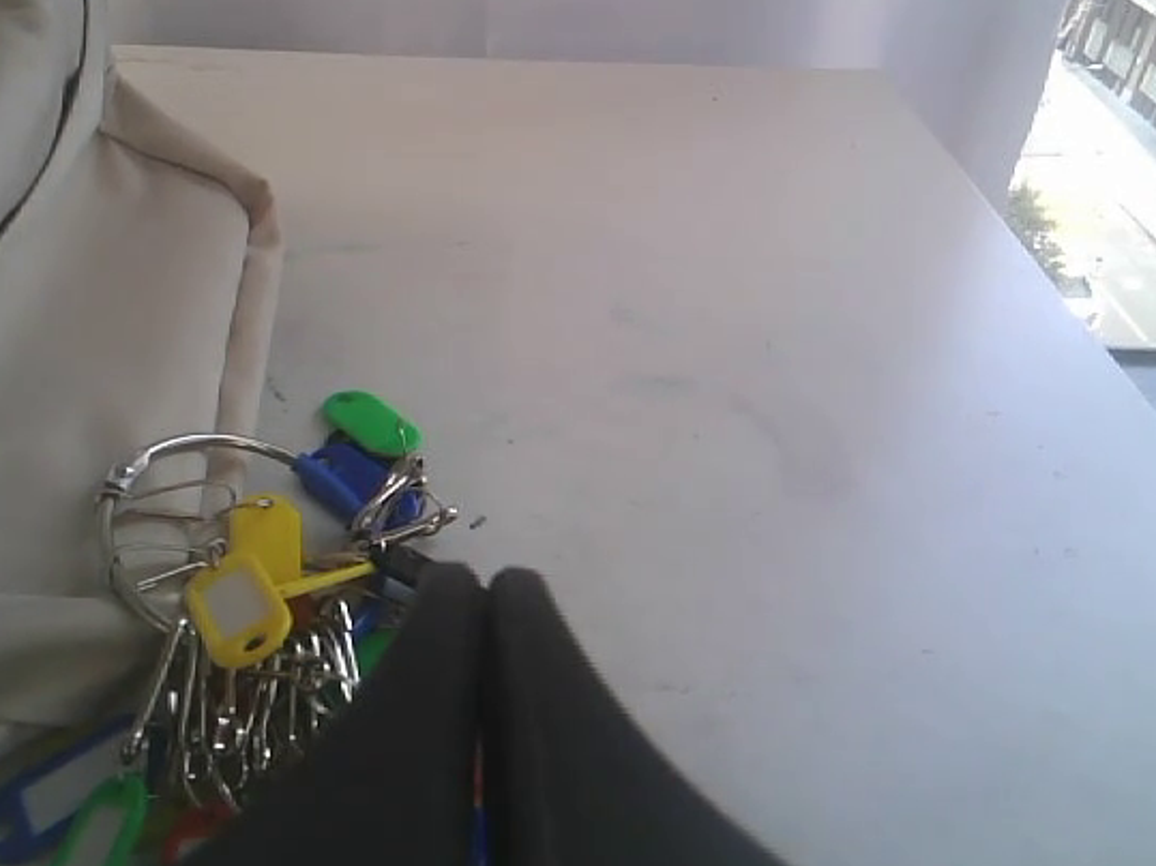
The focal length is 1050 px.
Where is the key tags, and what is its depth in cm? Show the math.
Location: (264, 603)
Edge pixels: (216, 569), (261, 659)
Span in pixels = √((261 - 216)² + (659 - 569)²) = 101 px
Real span ≈ 2.8 cm
Distance = focal length × real span / span in pixels = 1050 × 2.8 / 101 = 29.1 cm
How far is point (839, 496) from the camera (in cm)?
36.8
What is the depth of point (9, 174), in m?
0.23
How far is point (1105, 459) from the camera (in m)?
0.39
